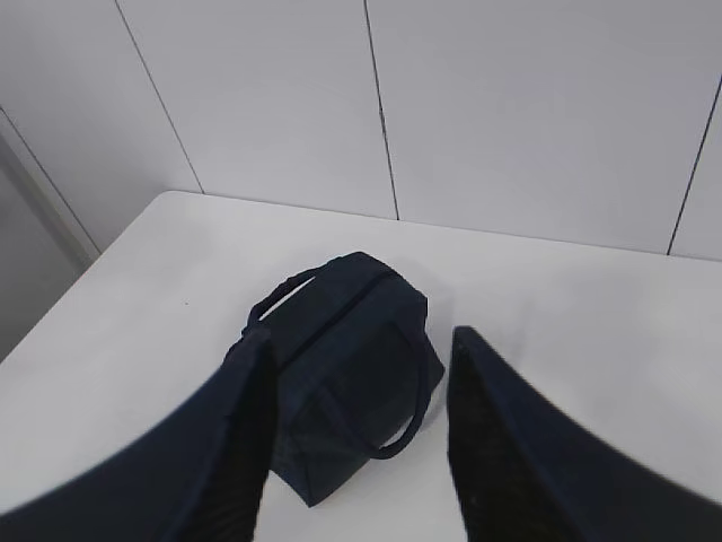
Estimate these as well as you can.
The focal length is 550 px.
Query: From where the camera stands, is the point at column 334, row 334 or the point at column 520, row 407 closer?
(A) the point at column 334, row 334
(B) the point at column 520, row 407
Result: B
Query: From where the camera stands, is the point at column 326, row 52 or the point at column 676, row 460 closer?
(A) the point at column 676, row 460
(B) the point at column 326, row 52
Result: A
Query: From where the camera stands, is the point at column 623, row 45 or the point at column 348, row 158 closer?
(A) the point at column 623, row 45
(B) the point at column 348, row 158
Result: A
